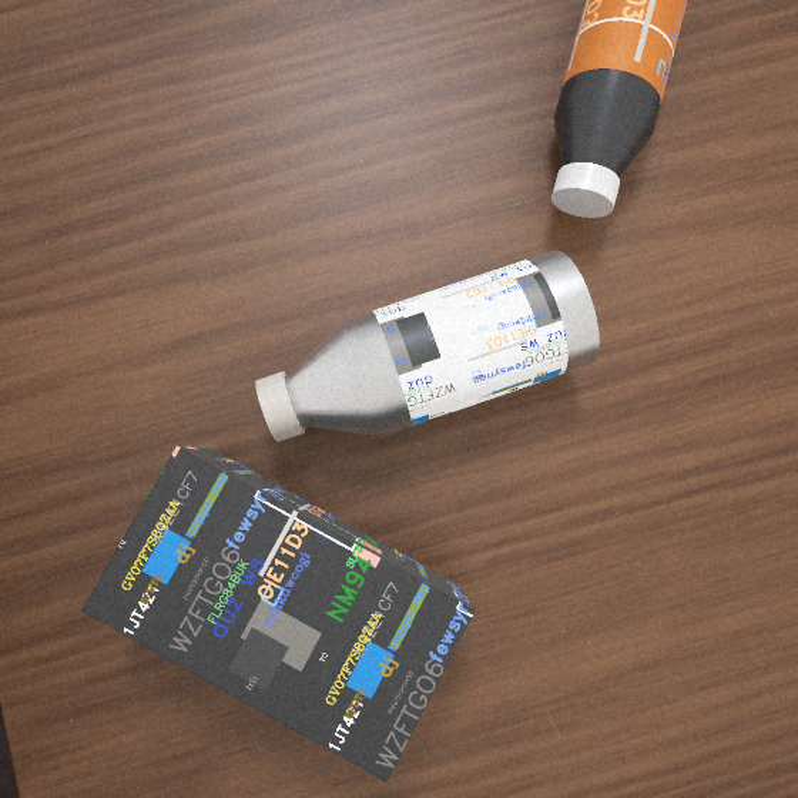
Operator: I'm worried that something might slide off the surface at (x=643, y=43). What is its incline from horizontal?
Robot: 10 degrees
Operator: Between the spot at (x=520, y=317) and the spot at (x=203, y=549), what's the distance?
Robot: 6.4 inches
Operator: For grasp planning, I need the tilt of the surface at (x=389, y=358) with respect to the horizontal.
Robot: 2 degrees
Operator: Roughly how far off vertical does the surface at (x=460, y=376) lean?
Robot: 55 degrees
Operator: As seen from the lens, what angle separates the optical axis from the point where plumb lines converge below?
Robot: 6 degrees
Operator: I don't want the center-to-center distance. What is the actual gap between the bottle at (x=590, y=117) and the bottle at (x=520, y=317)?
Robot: 1.2 inches
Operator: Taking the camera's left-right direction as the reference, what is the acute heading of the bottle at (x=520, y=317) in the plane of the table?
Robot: 19 degrees
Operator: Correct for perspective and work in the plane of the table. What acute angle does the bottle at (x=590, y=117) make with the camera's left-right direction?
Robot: 74 degrees
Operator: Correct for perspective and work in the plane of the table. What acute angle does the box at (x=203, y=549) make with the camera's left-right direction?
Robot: 29 degrees
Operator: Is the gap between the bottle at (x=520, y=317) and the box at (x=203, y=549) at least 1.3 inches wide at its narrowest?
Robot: Nope
